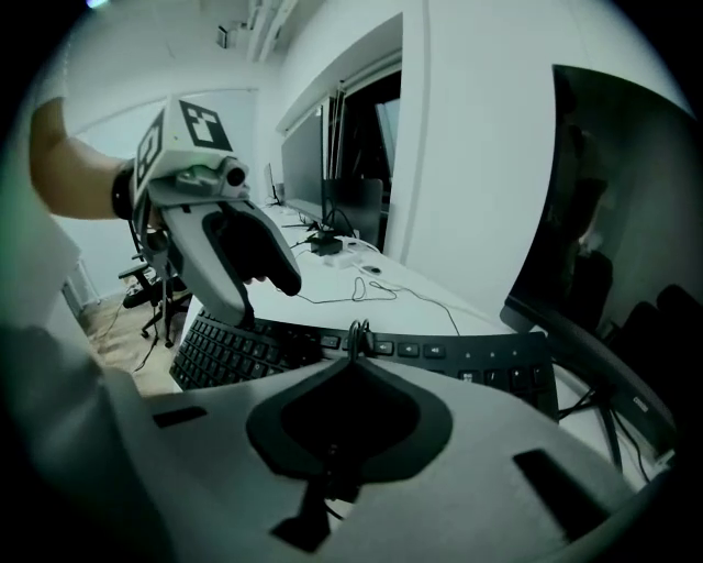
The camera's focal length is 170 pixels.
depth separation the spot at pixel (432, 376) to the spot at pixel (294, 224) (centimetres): 80.7
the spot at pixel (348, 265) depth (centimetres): 50.9
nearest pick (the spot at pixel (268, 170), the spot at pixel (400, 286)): spot at pixel (400, 286)
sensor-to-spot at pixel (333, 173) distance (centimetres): 117.3
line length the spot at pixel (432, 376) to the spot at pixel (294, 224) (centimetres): 95.1
